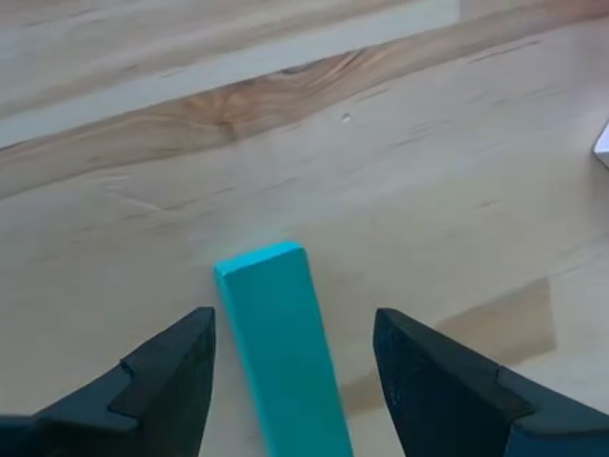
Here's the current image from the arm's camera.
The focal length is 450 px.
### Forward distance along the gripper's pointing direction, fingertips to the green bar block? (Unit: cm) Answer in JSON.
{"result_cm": 1.4}

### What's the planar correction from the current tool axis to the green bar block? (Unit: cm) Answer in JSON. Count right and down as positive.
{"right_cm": -0.4, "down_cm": 1.8}

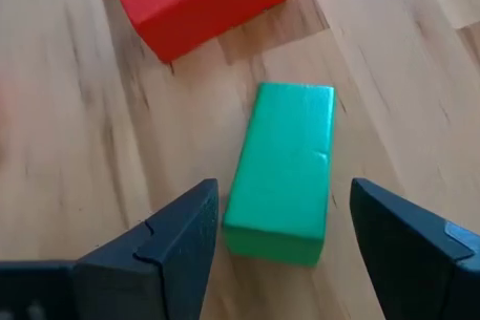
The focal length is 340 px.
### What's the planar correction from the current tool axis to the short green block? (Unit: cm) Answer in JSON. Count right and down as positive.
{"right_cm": -0.2, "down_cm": -0.6}

